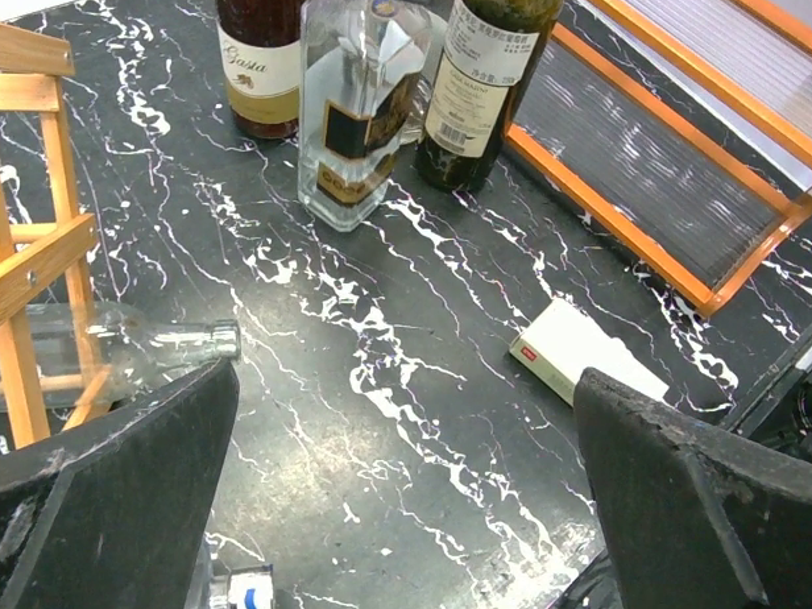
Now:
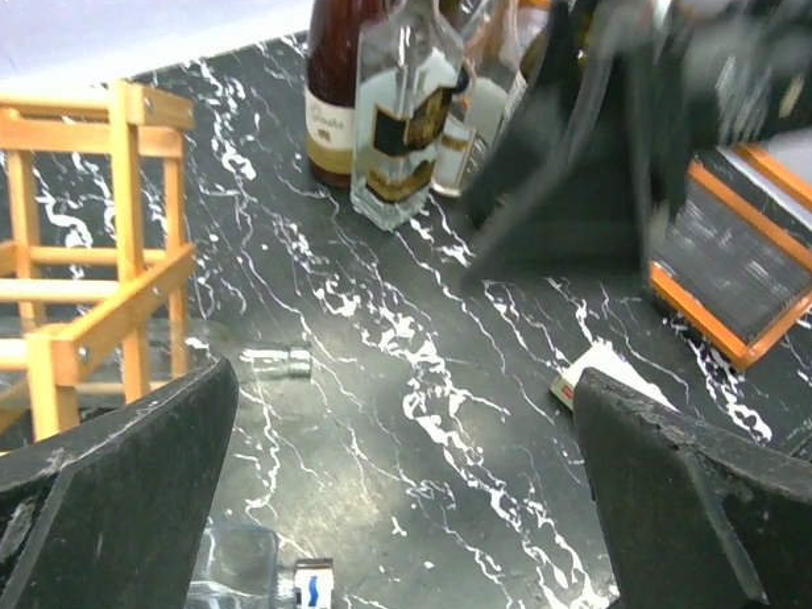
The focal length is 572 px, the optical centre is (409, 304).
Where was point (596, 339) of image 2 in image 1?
[555, 293]
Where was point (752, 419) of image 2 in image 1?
[718, 368]
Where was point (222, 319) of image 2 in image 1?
[136, 298]
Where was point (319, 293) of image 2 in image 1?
[250, 260]
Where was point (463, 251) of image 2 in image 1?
[408, 204]
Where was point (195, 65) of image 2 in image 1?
[91, 2]
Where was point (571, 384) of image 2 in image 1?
[532, 346]
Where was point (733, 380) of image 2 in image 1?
[698, 327]
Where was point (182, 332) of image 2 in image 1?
[84, 319]
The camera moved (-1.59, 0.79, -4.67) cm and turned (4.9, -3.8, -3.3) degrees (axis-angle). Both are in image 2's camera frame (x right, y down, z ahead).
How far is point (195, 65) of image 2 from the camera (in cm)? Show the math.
Match in image 1: (91, 2)
Lens distortion: small
Without the rotation = (91, 2) rotated by (-4.9, 3.8, 3.3) degrees = (165, 55)
Disparity in x = 165 − 195 = -30 px
Pixels from centre = 165 − 409 = -244 px
Depth = (focal length × move right − pixels from centre × move ahead) ÷ disparity = (572 × (-1.59) − (-244) × (-4.67)) ÷ (-30) = (-909.48 − 1139.48) ÷ (-30) = -2048.96 ÷ (-30) = 68.3 cm
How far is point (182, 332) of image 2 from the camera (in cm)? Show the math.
Match in image 1: (84, 319)
Lens distortion: small
Without the rotation = (84, 319) rotated by (-4.9, 3.8, 3.3) degrees = (129, 350)
Disparity in x = 129 − 182 = -53 px
Pixels from centre = 129 − 409 = -280 px
Depth = (focal length × move right − pixels from centre × move ahead) ÷ disparity = (572 × (-1.59) − (-280) × (-4.67)) ÷ (-53) = (-909.48 − 1307.6) ÷ (-53) = -2217.08 ÷ (-53) = 41.8 cm
